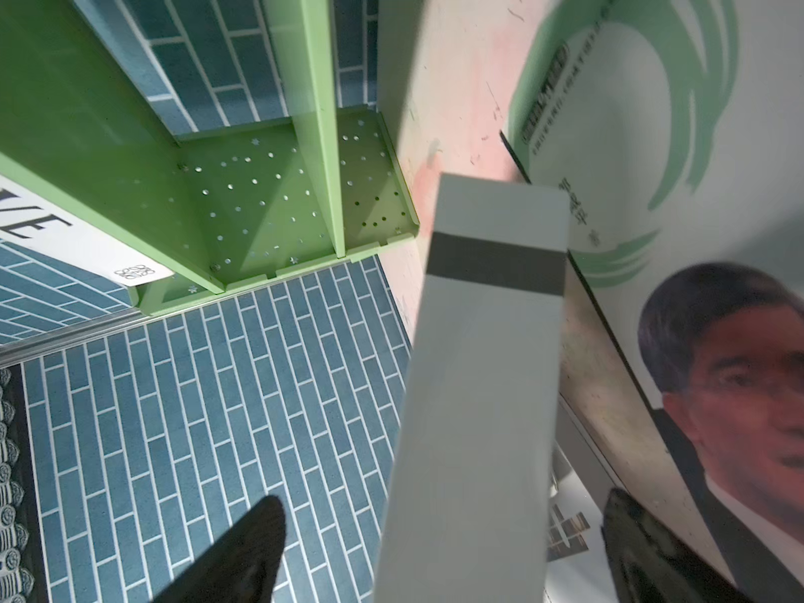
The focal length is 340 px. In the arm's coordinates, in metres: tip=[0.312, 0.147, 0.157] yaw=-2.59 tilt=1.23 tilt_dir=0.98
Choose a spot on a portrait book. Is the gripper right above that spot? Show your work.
Portrait book: pixel (762, 417)
Going straight down, the gripper lands at: (710, 379)
Gap right in the image ≈ 0.016 m
Gap up in the image ≈ 0.003 m
Image right, in the arm's axes = (cos(yaw), sin(yaw)) = (cos(-2.59), sin(-2.59)) = (-0.852, -0.524)
Image up, in the arm's axes = (-sin(yaw), cos(yaw)) = (0.524, -0.852)
Move = gap right × image right + gap up × image up = 0.016 × (-0.852, -0.524) + 0.003 × (0.524, -0.852) = (-0.012, -0.011) m
New position = tip + move = (0.312, 0.147) + (-0.012, -0.011) = (0.300, 0.136) m
Length of the move = √((-0.012)² + (-0.011)²) = 0.016 m
Lined up (within 0.02 m)? 0.016 < 0.02, so yes
